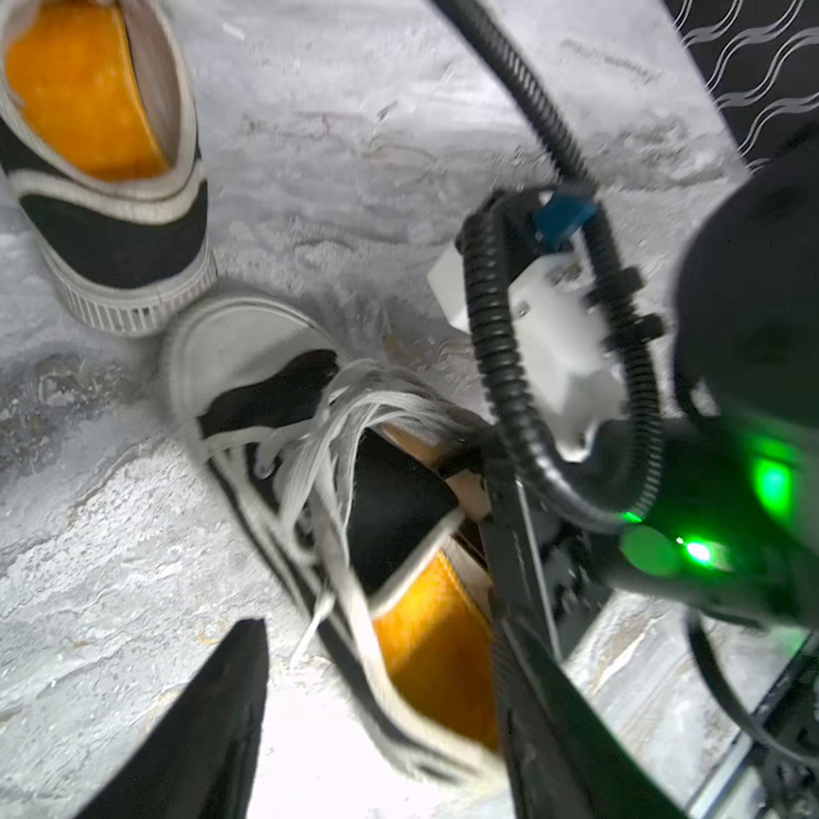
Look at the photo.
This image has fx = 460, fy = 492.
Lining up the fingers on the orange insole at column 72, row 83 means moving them 141 millimeters to the left and 110 millimeters up.
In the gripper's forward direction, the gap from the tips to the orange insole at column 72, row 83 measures 182 millimeters.
